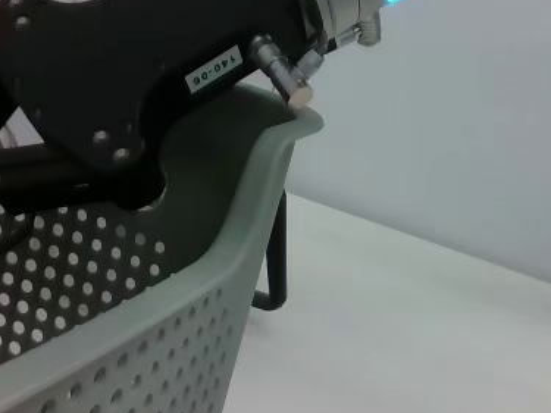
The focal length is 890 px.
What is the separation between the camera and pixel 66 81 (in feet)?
0.93

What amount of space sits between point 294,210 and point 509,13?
278 mm

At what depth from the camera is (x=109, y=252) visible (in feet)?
1.25

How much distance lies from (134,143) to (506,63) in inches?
25.22

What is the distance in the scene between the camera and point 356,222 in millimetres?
897

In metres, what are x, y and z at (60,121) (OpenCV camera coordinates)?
(-0.066, -0.026, 0.279)

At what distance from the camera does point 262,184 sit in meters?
0.27

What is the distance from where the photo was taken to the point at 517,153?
861mm

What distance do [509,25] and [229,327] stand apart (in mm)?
621

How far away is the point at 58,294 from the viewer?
393 mm

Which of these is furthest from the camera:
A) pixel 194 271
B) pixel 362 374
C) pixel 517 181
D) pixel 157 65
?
pixel 517 181

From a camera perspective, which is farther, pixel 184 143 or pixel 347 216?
pixel 347 216

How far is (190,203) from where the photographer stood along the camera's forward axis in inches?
14.20

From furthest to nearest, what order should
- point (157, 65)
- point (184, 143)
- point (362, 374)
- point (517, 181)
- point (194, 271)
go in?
point (517, 181), point (362, 374), point (184, 143), point (157, 65), point (194, 271)

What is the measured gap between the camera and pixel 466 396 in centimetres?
57.8

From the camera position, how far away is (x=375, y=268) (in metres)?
0.78

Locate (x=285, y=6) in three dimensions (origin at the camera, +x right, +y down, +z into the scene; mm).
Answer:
(3, -65, 291)

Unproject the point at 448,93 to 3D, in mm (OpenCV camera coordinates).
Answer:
(170, -111, 875)

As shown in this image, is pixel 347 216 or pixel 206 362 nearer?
pixel 206 362

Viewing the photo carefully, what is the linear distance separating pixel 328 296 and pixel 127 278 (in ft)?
1.08

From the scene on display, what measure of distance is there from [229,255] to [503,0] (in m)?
0.66

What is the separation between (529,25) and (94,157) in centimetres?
64.9
